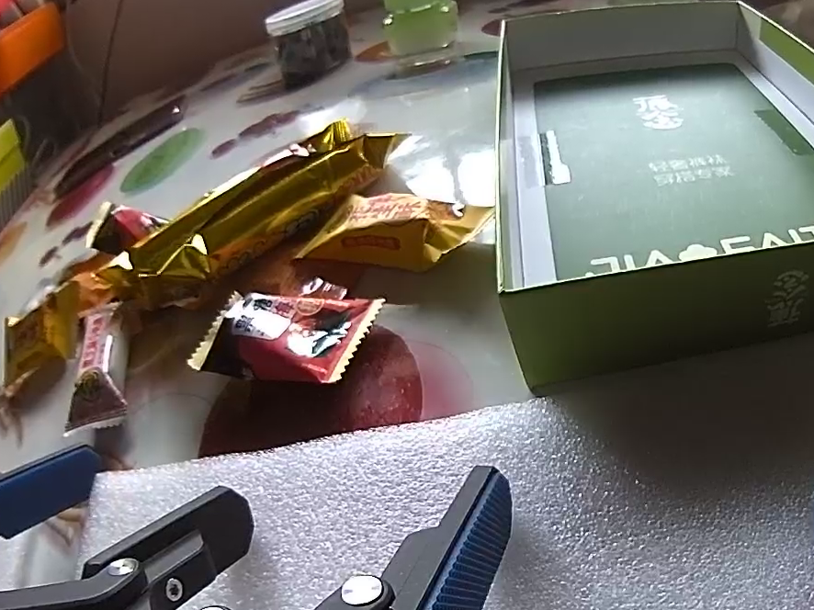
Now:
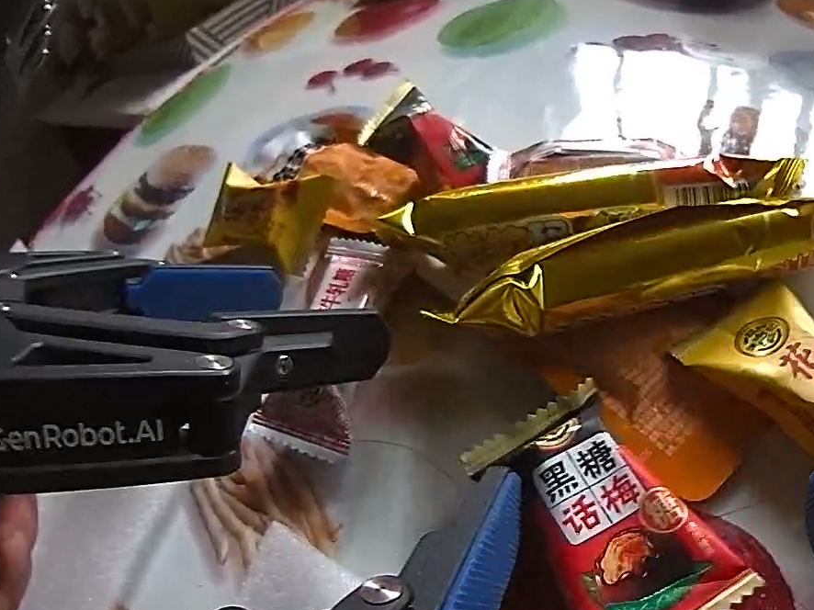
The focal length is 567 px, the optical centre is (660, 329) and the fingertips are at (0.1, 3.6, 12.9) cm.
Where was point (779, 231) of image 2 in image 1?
[338, 164]
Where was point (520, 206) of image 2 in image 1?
[187, 225]
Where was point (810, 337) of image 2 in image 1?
[365, 202]
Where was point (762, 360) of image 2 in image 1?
[339, 227]
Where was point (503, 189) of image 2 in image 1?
[175, 220]
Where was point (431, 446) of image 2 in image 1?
[179, 386]
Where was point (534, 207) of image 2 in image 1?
[195, 221]
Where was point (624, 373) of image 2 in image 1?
[269, 281]
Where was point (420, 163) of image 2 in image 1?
[127, 247]
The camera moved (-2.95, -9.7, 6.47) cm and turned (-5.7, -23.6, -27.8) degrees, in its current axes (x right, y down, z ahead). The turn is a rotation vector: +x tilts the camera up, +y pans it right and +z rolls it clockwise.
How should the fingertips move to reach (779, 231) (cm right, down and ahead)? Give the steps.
Match in image 1: (338, 164)
Lens distortion: too large to triangulate
Depth ≈ 15.8 cm
Right of the camera = (x − centre x) × depth ÷ focal length = (779 − 660) × 15.8 ÷ 567 = 3.3 cm
Down from the camera = (y − centre y) × depth ÷ focal length = (231 − 329) × 15.8 ÷ 567 = -2.7 cm
Offset = (right, down, depth) − fingertips = (3.3, -2.7, 15.8) − (0.1, 3.6, 12.9) = (3.2, -6.3, 2.9) cm
Between the fingers? no
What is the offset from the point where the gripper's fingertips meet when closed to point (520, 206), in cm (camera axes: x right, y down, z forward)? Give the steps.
Match in image 1: (187, 225)
Lens distortion: too large to triangulate
Depth ≈ 15.8 cm
Right of the camera ≈ -4.0 cm
Down from the camera ≈ -3.6 cm
Offset = (right, down, depth) − fingertips = (-4.0, -3.6, 15.8) − (0.1, 3.6, 12.9) = (-4.1, -7.2, 2.9) cm
Between the fingers? no
